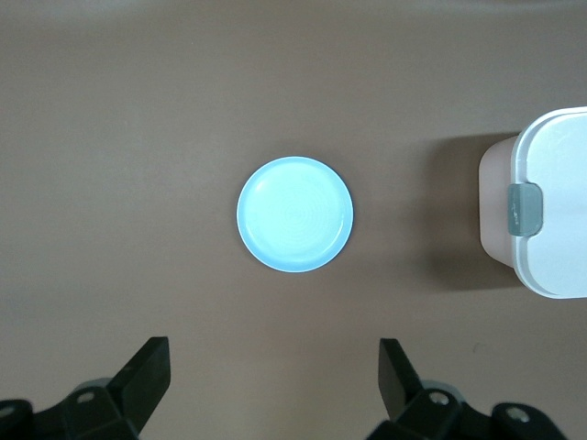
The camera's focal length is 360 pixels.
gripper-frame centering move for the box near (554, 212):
33 centimeters right / 5 centimeters up
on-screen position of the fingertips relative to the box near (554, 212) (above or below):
below
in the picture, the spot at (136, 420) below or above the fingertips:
below
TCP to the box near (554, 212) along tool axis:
28 centimeters
